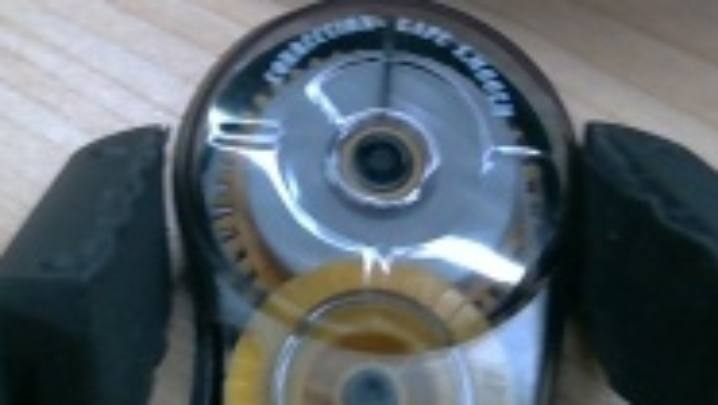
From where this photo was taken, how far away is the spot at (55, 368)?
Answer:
0.067 metres from the camera.
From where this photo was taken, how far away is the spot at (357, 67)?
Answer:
0.093 metres from the camera.
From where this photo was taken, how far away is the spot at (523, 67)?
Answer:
0.094 metres from the camera.
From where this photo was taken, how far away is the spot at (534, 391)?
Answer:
0.083 metres from the camera.
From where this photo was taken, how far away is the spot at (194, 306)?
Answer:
0.089 metres from the camera.
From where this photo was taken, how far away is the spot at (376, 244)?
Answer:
0.086 metres from the camera.
